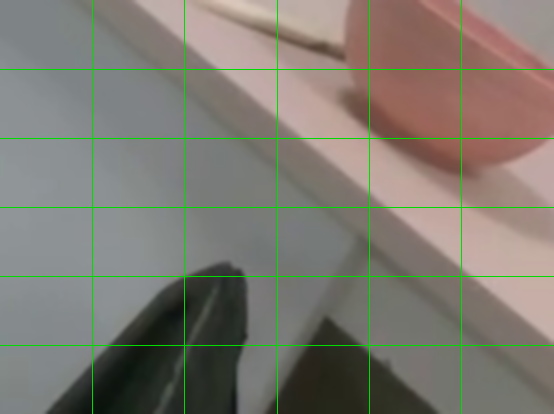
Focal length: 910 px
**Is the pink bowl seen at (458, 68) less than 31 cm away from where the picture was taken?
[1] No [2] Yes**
1

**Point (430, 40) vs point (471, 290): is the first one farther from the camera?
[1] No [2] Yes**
2

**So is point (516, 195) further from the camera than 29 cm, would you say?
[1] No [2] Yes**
2

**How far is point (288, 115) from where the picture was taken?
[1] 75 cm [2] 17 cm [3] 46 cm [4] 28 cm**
3

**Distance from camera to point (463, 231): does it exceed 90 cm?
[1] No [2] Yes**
1

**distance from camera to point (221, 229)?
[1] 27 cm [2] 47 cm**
2

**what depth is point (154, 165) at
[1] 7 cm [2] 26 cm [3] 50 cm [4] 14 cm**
3

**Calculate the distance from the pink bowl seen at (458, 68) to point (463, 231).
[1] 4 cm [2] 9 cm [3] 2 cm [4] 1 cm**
2

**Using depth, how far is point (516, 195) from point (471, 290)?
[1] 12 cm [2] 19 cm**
2

